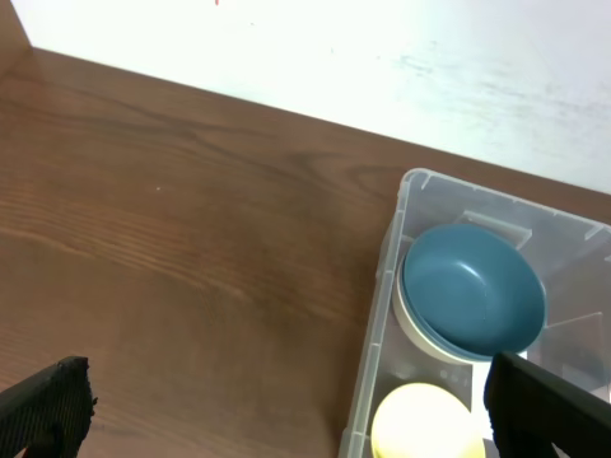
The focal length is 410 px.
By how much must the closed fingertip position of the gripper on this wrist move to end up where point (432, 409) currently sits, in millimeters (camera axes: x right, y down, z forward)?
(141, 157, 350)

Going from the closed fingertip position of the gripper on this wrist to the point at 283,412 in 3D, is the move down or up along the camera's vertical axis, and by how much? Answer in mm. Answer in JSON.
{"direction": "down", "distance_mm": 179}

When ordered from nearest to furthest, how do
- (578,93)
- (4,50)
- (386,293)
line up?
(386,293) → (578,93) → (4,50)

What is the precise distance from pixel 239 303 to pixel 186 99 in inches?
14.93

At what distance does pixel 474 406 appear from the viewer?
510 millimetres

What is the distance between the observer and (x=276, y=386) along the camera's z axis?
0.489m

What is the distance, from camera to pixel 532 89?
1.963 ft

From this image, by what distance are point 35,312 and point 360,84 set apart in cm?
55.3

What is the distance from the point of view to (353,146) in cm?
70.5

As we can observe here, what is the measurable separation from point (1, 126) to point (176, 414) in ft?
1.695

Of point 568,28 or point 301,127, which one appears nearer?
point 568,28

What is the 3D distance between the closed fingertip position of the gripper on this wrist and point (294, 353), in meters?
0.435

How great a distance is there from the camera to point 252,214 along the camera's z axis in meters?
0.605

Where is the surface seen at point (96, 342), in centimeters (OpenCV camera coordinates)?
(-25.0, 13.6, 47.6)

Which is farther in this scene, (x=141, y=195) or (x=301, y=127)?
(x=301, y=127)

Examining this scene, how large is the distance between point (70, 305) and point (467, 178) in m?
0.629

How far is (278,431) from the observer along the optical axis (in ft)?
1.522

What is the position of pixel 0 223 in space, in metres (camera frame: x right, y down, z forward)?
(-0.414, -0.008, 0.531)

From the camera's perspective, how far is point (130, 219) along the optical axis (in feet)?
1.859

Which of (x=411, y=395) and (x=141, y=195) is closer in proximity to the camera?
(x=411, y=395)

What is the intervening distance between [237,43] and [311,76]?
0.124m

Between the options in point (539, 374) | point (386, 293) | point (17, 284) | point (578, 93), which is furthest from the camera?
point (578, 93)

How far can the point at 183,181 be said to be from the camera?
0.614 meters

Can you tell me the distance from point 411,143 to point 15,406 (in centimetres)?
72.4

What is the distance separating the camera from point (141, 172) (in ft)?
1.999

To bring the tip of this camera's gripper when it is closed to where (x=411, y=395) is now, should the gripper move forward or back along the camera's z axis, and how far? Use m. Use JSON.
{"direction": "forward", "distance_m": 0.355}

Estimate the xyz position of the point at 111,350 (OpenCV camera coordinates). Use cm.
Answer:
(-23.1, 14.5, 47.5)
